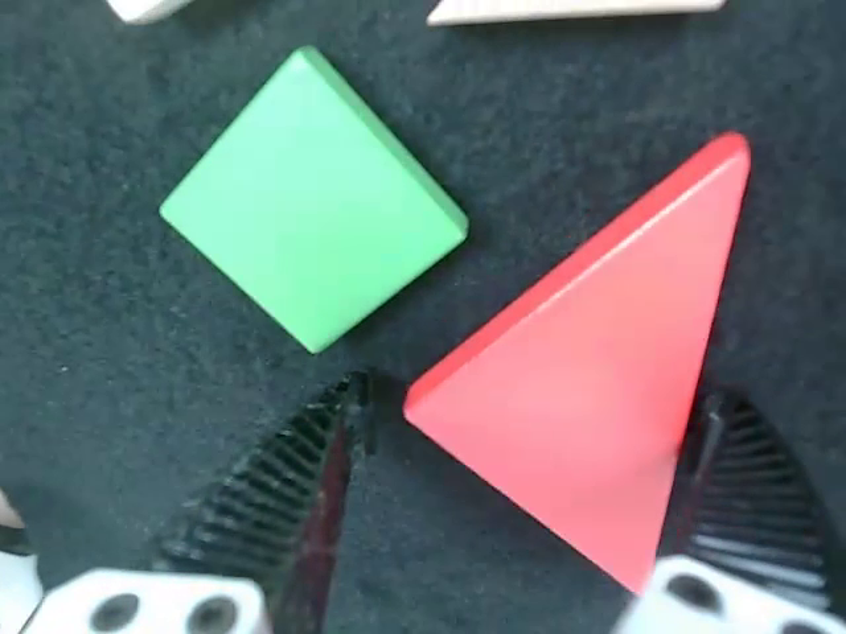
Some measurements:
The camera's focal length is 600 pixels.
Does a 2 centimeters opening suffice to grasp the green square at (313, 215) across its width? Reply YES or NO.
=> NO
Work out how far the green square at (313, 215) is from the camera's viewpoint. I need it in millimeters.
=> 94 millimeters from the camera.
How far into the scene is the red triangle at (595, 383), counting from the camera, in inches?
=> 4.2 inches.
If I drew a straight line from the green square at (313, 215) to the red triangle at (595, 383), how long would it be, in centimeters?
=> About 5.7 centimeters.
